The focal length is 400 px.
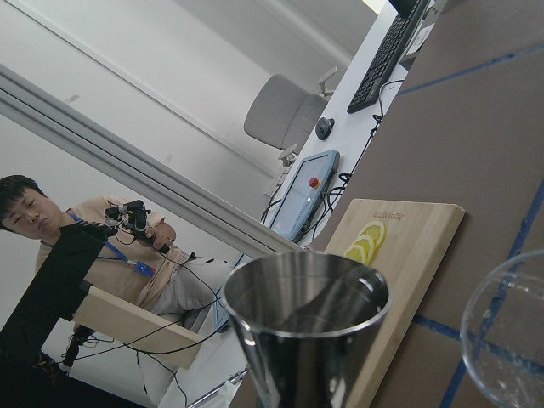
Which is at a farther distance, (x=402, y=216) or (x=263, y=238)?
(x=263, y=238)

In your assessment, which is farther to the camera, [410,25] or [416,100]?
[410,25]

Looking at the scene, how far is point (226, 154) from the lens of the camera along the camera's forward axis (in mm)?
2691

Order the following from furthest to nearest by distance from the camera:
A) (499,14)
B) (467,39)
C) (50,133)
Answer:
(467,39), (499,14), (50,133)

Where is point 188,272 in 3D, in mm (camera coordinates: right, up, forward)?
(-337, -265, 1585)

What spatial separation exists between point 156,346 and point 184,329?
11.8cm

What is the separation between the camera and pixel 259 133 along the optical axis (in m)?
2.27

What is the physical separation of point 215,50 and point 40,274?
1.99 m

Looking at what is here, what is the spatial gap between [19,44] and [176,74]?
888 millimetres

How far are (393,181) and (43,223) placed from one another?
148.5 centimetres

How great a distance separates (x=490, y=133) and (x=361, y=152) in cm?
54.7

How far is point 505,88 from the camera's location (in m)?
0.53

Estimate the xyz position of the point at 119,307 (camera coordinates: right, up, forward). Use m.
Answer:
(-0.475, -0.313, 1.226)

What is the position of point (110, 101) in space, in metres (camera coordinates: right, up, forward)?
(-0.995, 0.646, 2.436)

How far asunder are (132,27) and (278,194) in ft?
5.84

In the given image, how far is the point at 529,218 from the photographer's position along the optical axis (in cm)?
39.5

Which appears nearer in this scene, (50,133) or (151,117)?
(50,133)

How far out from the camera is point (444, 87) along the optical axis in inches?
26.06

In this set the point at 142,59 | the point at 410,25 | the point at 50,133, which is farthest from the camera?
the point at 142,59

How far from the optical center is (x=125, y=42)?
2.46 meters

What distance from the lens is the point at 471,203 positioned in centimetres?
47.2

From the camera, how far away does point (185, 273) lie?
159.5 cm

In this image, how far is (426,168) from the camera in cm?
58.6
